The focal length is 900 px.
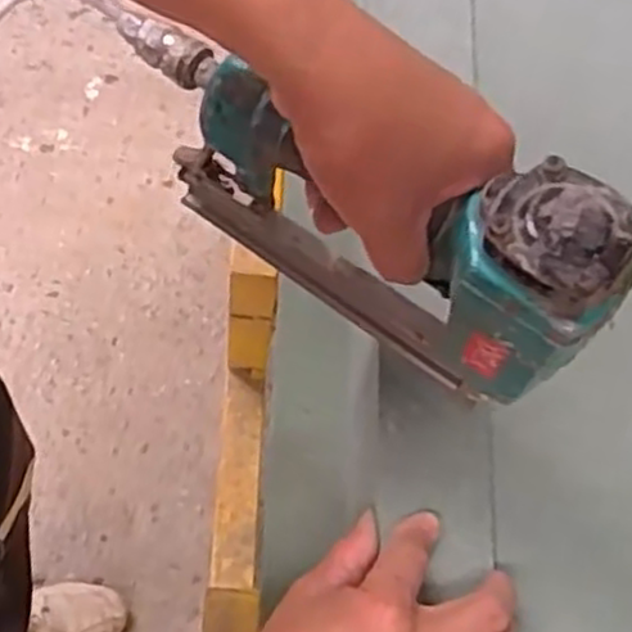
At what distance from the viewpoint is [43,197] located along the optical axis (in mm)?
1431

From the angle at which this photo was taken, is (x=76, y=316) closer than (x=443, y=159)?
No

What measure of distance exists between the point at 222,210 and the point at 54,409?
862mm

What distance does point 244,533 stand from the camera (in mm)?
831

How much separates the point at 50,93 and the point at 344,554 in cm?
125.9

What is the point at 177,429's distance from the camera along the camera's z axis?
4.213ft

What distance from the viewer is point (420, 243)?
383mm

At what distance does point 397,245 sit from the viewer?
386 mm

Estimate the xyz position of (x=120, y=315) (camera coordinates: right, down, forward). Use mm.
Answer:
(-301, -1, 1349)

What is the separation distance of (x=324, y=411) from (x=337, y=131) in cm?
36.2

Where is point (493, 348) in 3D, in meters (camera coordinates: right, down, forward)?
(0.074, 0.014, 0.390)

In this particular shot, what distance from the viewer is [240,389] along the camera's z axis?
898 mm

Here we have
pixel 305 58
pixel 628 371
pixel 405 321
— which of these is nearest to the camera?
pixel 305 58

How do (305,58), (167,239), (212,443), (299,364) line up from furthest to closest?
(167,239)
(212,443)
(299,364)
(305,58)

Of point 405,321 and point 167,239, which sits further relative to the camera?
point 167,239

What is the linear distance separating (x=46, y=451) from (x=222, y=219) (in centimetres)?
84.6

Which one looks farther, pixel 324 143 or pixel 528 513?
pixel 528 513

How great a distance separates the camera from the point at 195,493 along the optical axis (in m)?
1.251

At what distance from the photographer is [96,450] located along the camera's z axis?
1.258 metres

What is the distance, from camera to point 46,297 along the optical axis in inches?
53.03

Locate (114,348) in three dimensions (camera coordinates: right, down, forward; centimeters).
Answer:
(-30.5, 5.0, 132.7)

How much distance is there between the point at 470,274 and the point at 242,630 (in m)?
0.354

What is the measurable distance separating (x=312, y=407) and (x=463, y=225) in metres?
0.340
